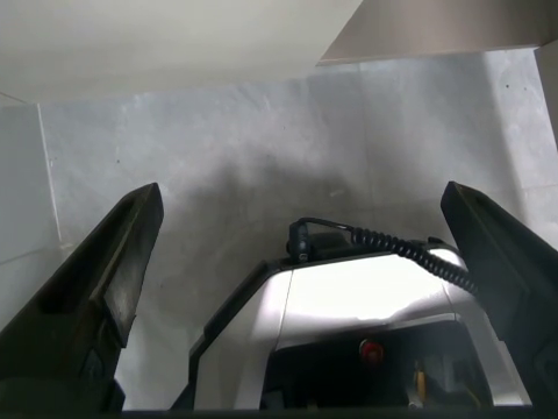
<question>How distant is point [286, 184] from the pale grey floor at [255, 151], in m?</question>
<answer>I get 0.081 meters.</answer>
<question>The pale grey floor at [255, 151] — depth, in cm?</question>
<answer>That's 67.9 centimeters.</answer>
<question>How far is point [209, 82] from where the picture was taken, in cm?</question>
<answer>Approximately 51.0 centimeters.</answer>
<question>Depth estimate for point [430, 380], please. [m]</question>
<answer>Roughly 0.501 meters from the viewpoint.</answer>
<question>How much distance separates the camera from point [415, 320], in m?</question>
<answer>0.482 meters from the camera.</answer>
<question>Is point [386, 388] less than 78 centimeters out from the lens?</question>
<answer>yes</answer>
